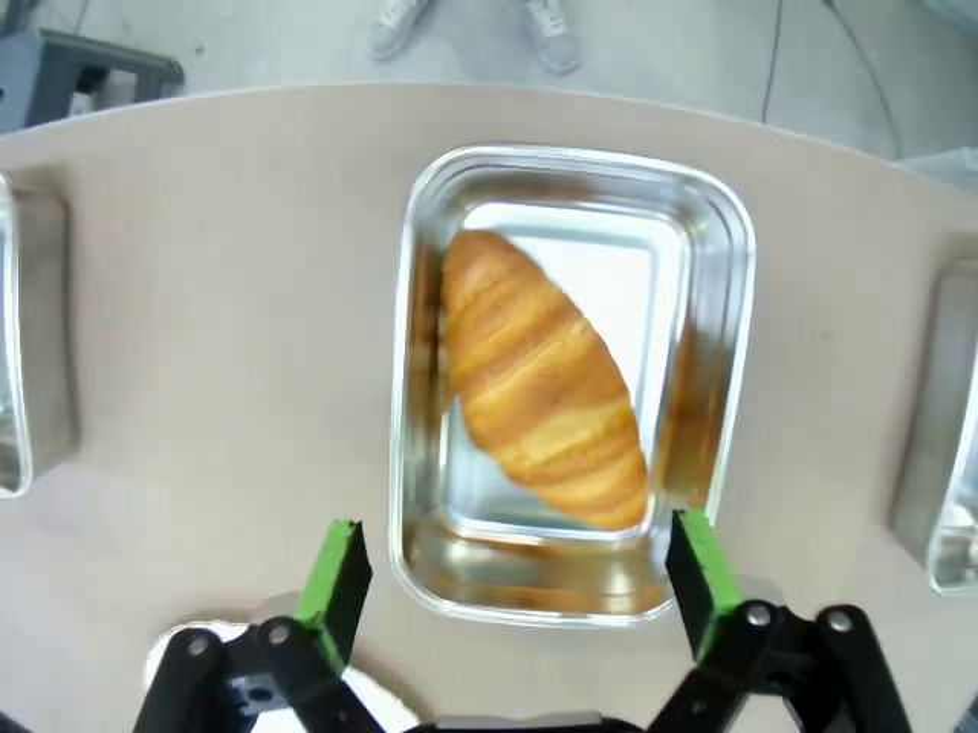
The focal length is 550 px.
Q: Along the camera's axes, how far is it from the container at (x=416, y=384) to the bread at (x=543, y=374) in each of left/right, up/down and forward/back? Answer in millimeters.
A: right 49 / up 4 / back 11
Q: Is the bread too wide to fit in a gripper that opens to 100 millimetres?
A: No.
